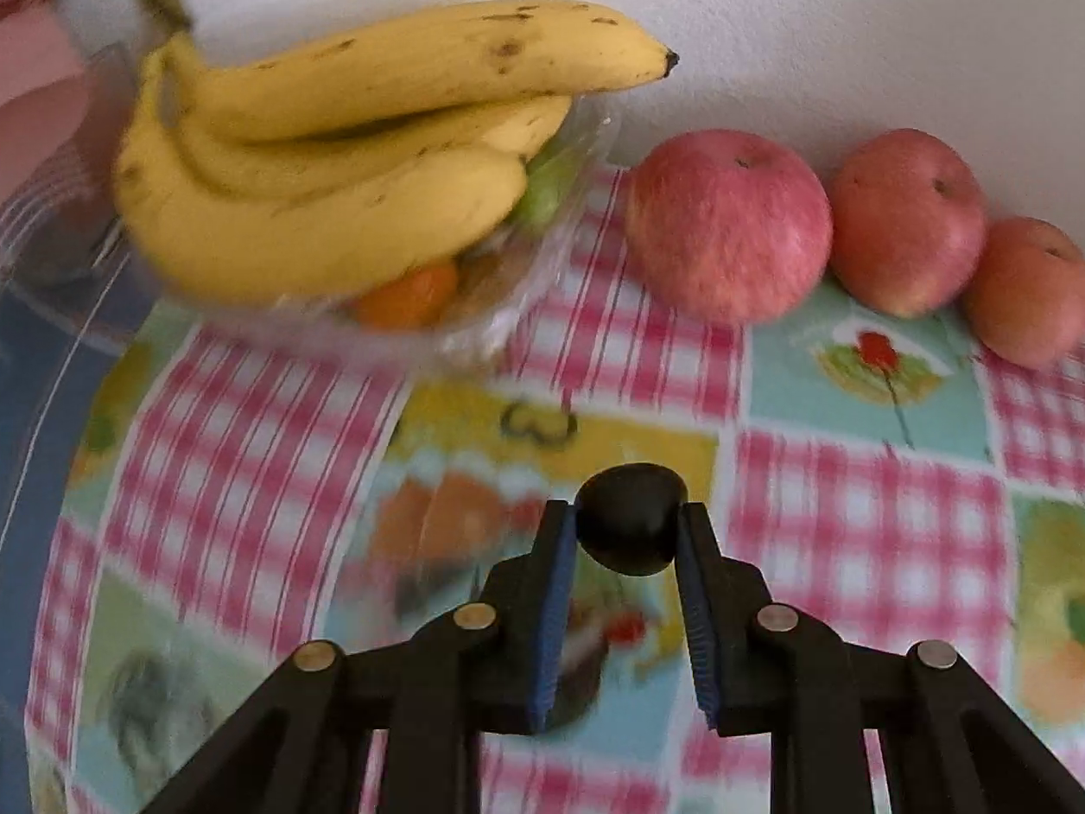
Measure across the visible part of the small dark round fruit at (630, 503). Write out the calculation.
True span ≈ 2.6 cm
Endpoints: (615, 571), (639, 463)
Span in the image = √((639 − 615)² + (571 − 463)²) = 111 px
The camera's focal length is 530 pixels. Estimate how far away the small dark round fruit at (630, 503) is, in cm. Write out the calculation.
Distance = focal length × true span / span in the image = 530 × 2.6 / 111 = 12.4 cm
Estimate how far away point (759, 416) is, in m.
0.187
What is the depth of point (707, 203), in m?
0.158
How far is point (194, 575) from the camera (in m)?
0.135
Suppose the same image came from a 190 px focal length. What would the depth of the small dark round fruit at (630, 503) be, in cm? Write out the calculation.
Distance = focal length × true span / span in the image = 190 × 2.6 / 111 = 4.5 cm
